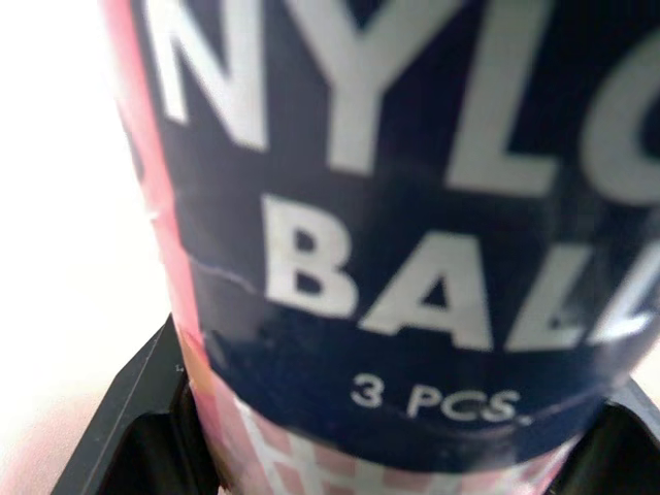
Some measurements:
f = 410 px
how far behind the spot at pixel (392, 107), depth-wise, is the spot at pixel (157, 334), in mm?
42 mm
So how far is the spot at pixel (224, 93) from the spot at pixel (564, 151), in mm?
29 mm
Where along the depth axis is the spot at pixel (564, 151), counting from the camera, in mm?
33 mm
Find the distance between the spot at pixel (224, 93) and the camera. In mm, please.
34 mm
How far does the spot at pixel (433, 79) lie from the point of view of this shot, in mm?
31 mm
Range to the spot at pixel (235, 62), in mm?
33 mm
